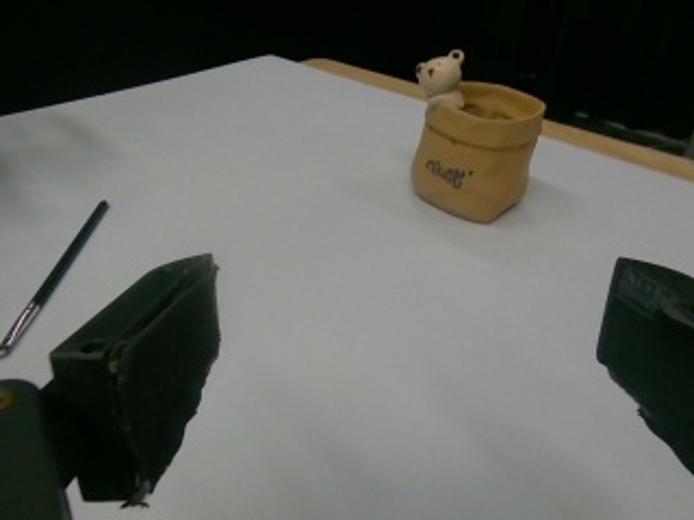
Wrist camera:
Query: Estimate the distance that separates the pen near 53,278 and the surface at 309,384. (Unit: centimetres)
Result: 17.6
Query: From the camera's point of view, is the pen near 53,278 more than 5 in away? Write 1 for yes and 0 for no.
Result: 1
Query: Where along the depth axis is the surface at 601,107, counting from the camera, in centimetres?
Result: 201.0
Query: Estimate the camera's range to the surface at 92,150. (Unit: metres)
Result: 0.437
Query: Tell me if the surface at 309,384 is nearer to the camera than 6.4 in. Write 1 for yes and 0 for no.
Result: 0
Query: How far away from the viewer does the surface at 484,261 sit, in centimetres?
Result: 29.8
